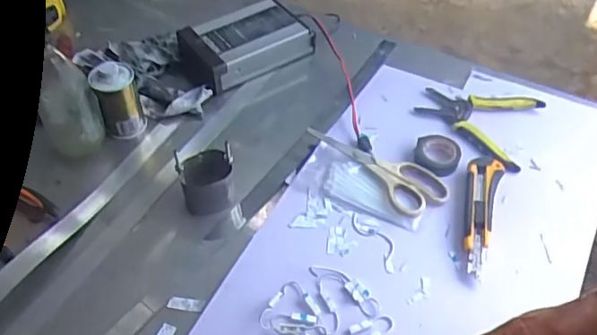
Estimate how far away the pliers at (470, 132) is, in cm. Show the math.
Opposite edges: (413, 110), (545, 104)
True size across the line of sight ≈ 18.0 cm
Apparent size = sqrt((545 - 413)^2 + (110 - 104)^2) = 132 px
Focal length ≈ 570 px
Distance from the camera = focal length * true size / apparent size = 570 * 18.0 / 132 = 77.7 cm
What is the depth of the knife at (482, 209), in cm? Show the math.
Opposite edges: (492, 158), (467, 273)
True size across the line of sight ≈ 13.7 cm
Apparent size = sqrt((492 - 467)^2 + (273 - 158)^2) = 118 px
Distance from the camera = focal length * true size / apparent size = 570 * 13.7 / 118 = 66.2 cm
